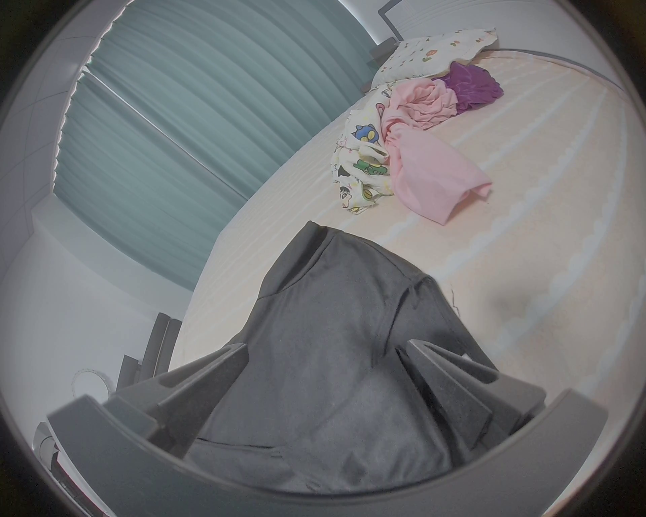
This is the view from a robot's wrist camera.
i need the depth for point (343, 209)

30.3 cm

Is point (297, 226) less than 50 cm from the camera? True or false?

true

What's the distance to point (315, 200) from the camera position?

39.6 cm

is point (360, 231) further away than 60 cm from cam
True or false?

false

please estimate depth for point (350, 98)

109.1 cm

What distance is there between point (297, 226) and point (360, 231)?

18.3 cm

